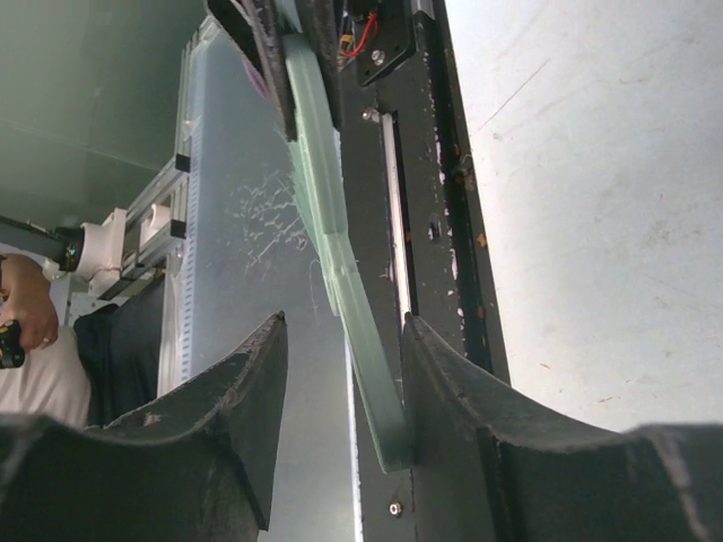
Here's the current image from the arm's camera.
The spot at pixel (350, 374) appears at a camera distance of 42.5 cm.
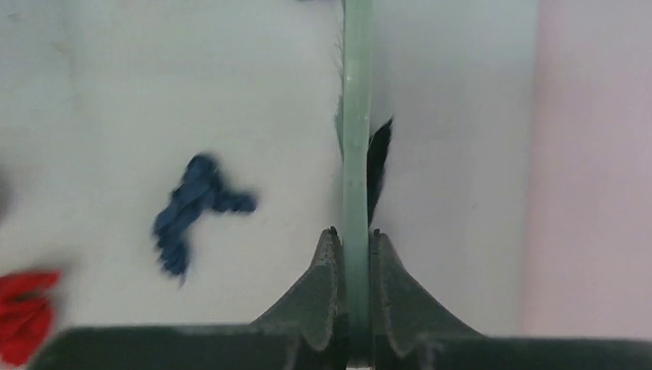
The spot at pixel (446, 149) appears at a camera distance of 36.8 cm.
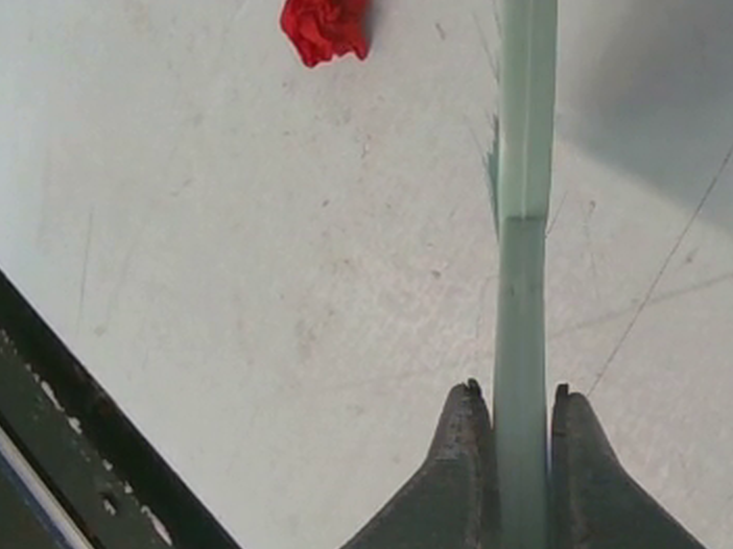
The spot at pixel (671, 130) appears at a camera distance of 28.0 cm.
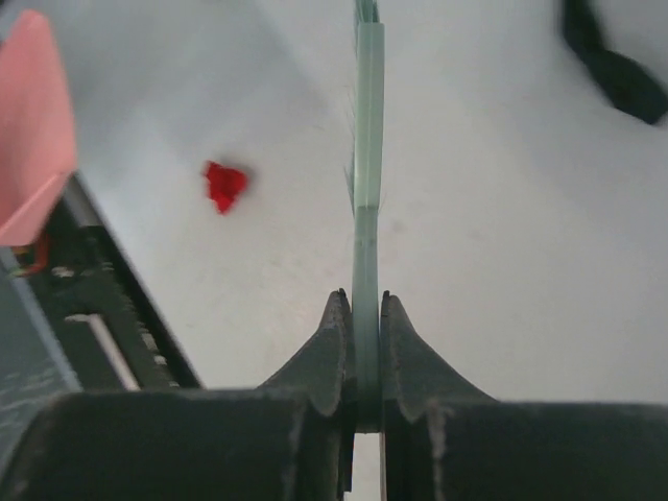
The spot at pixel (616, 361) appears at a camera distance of 33.8 cm.
